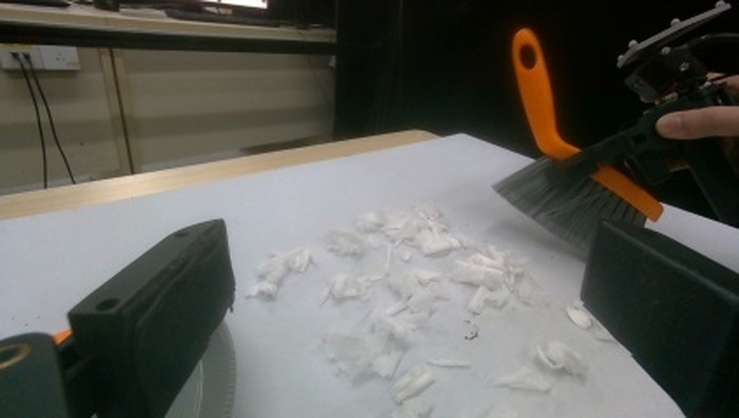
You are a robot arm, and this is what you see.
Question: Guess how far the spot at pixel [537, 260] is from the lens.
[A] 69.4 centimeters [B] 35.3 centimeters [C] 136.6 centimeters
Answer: B

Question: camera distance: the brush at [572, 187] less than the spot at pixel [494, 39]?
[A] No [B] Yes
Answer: B

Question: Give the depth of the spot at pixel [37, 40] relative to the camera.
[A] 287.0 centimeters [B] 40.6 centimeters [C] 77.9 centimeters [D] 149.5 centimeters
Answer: C

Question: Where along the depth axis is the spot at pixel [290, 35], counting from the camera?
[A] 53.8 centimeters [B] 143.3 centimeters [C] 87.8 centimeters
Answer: B

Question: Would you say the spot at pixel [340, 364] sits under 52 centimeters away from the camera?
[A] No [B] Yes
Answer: B

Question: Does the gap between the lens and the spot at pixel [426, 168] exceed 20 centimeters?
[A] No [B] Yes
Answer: B

